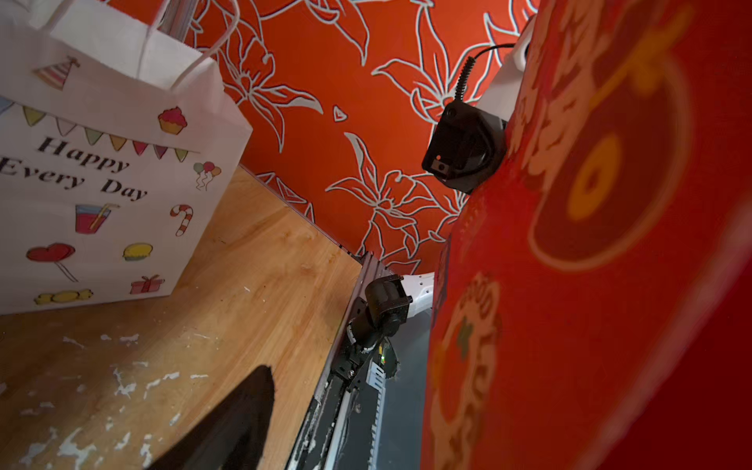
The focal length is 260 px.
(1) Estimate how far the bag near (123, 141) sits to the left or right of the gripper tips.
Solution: left: 225 mm
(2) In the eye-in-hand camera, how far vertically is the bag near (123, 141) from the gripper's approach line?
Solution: up: 47 mm
